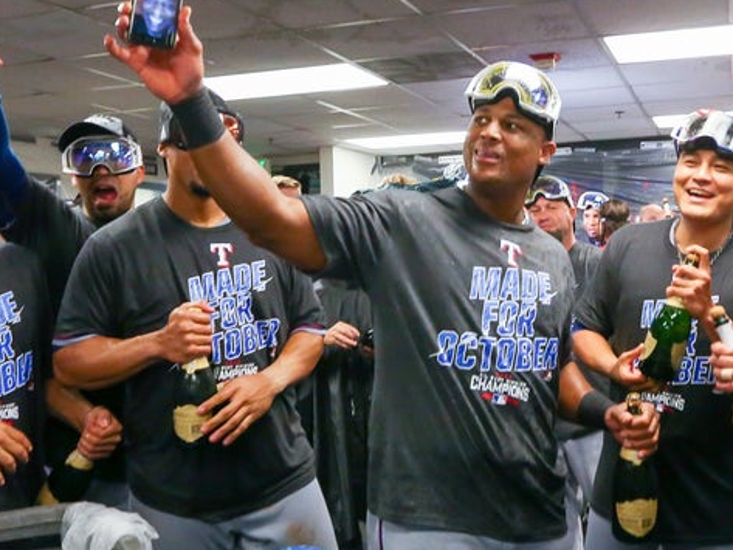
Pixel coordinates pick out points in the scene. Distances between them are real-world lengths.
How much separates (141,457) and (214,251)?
70 cm

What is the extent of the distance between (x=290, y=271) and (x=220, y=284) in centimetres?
30

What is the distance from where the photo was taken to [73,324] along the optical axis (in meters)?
2.52

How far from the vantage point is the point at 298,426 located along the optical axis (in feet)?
9.27

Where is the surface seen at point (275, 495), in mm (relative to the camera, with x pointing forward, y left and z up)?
(2626, 296, -712)

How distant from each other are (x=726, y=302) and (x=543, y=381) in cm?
78

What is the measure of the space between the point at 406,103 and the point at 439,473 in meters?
9.85

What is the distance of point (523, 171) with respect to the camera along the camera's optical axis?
7.83 feet

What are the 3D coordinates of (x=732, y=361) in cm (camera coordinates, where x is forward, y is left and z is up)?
(238, -104, -25)

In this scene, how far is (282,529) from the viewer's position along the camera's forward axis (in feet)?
8.63

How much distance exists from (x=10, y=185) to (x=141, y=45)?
4.97 ft

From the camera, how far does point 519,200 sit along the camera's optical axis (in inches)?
97.2

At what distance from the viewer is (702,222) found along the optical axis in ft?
9.16

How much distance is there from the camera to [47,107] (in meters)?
11.2

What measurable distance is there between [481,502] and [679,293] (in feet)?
2.78

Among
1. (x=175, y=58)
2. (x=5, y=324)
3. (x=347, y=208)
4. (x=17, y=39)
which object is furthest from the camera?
(x=17, y=39)

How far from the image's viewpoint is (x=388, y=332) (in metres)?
2.28

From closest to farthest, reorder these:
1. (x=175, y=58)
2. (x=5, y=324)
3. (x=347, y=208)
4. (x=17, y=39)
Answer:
(x=175, y=58)
(x=347, y=208)
(x=5, y=324)
(x=17, y=39)

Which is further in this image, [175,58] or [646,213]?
[646,213]

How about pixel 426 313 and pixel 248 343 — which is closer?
pixel 426 313

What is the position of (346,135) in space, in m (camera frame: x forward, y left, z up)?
(14.45, 0.36, 2.47)

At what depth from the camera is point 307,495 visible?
8.95ft

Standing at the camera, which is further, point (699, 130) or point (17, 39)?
point (17, 39)
